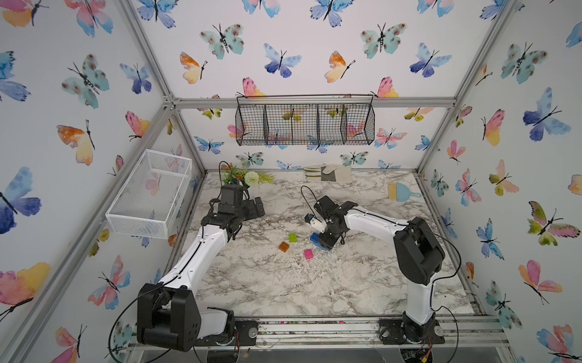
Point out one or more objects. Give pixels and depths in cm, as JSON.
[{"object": "orange lego brick", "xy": [284, 247], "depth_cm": 94.3}, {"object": "blue dustpan brush", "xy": [397, 191], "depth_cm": 114.0}, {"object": "potted flower plant", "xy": [247, 178], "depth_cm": 97.6}]
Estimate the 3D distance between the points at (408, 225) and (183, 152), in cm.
102.0
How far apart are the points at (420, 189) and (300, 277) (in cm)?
77.4
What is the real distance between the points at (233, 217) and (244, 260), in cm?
37.2
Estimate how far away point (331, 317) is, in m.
0.80
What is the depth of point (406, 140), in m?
1.13
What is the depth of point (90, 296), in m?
0.61
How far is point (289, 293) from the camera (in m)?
0.84
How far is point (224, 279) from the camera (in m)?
0.87
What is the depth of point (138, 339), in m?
0.42
